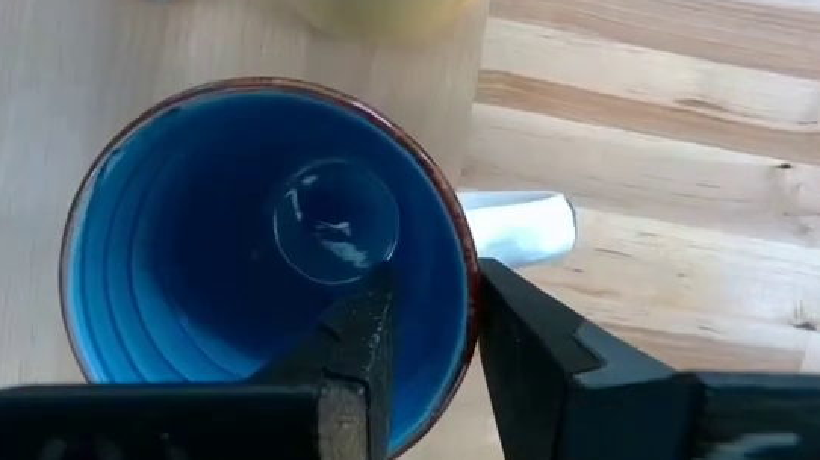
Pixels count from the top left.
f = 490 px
Turned upside down by a half turn, would the image show the blue mug at (262, 189) in its right half?
Answer: Yes.
To centre the blue mug at (262, 189) by trimming the frame, which side should I trim, right or left?
Answer: Right.
